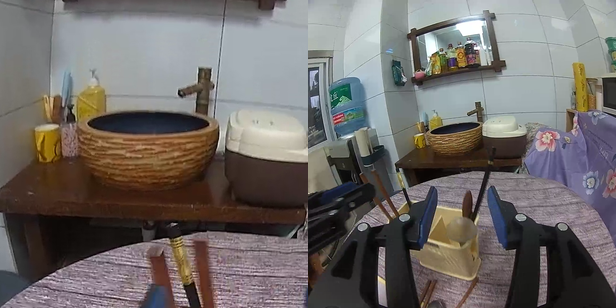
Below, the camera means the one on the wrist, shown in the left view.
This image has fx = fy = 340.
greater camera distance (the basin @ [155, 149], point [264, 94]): point [264, 94]
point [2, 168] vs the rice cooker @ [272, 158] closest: the rice cooker @ [272, 158]
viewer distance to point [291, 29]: 42 inches
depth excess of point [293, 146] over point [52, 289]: 9 inches
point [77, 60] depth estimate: 46 inches
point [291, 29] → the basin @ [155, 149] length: 27 inches
